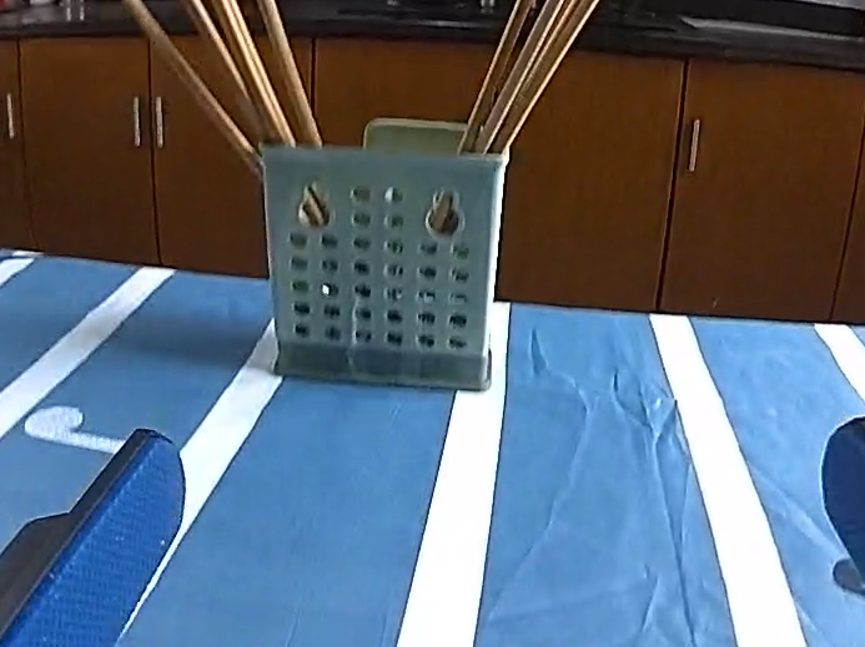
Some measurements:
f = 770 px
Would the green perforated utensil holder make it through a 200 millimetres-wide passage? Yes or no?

yes

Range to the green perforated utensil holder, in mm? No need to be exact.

about 419 millimetres

